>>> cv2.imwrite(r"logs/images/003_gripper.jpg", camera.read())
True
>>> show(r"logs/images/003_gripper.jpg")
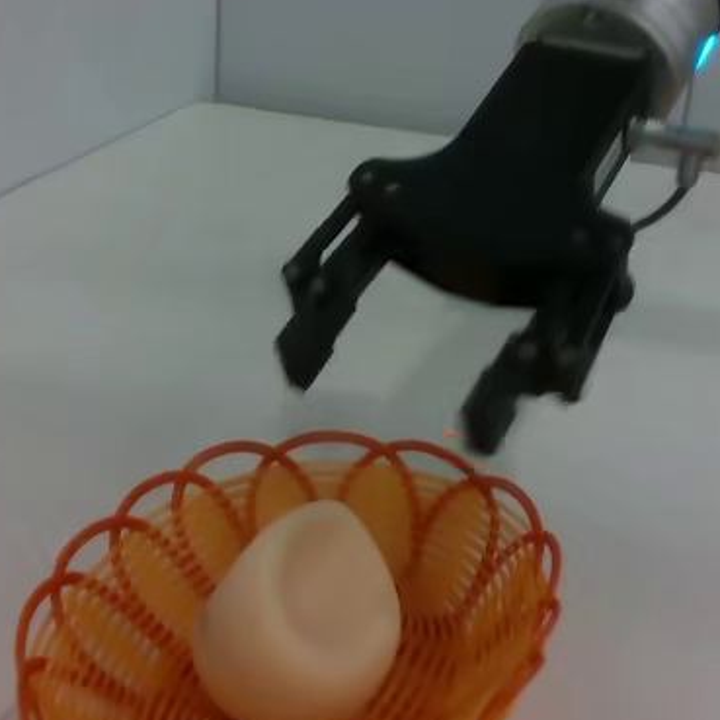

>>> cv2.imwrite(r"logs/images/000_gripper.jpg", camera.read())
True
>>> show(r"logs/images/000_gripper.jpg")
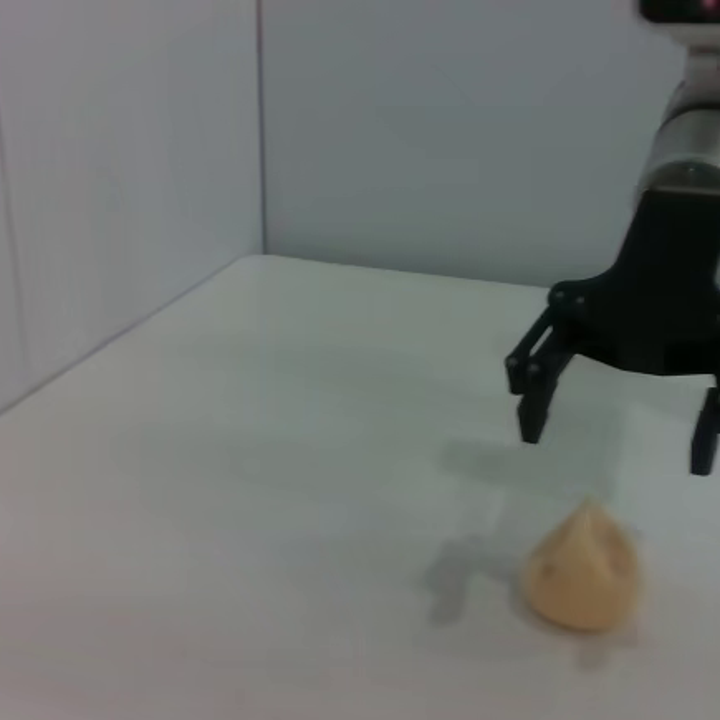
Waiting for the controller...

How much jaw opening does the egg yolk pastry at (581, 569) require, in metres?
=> 0.056 m
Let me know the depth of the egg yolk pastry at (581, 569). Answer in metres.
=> 0.456 m
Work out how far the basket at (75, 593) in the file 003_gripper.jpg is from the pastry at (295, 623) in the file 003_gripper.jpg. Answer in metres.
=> 0.064 m
